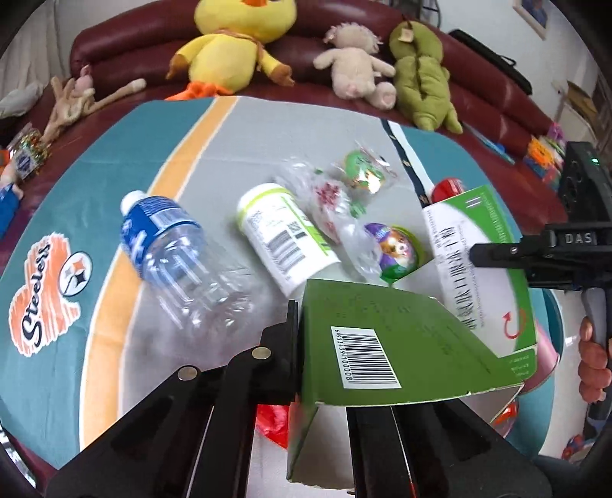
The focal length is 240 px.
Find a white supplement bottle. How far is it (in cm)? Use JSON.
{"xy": [283, 238], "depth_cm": 17.1}
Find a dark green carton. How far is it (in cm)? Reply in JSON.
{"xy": [386, 345], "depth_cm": 7.4}
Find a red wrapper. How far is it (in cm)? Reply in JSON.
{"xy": [274, 421], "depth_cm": 11.4}
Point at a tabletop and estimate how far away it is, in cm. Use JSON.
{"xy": [115, 161], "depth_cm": 27.8}
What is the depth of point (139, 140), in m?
0.313
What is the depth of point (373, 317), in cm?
9.5
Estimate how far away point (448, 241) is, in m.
0.174
